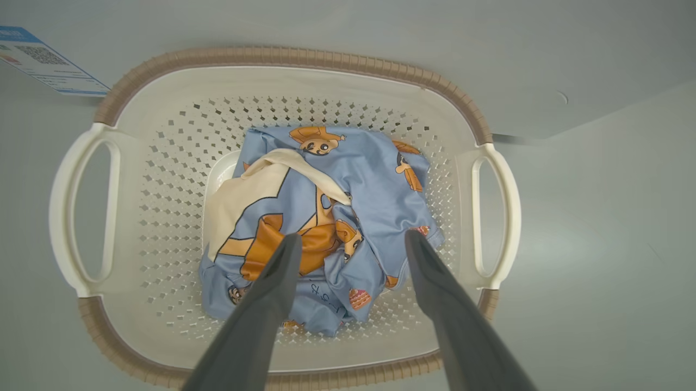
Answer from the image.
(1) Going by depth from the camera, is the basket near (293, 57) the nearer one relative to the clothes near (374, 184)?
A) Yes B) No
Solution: A)
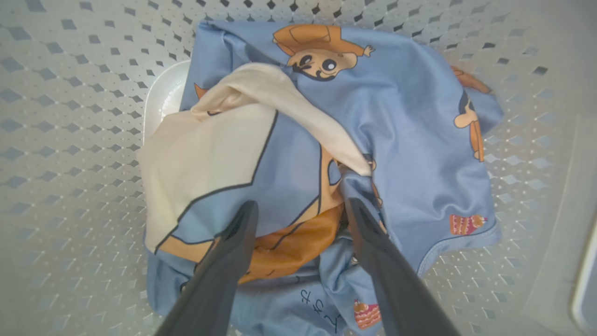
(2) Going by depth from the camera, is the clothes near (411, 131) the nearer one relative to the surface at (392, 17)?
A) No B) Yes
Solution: A)
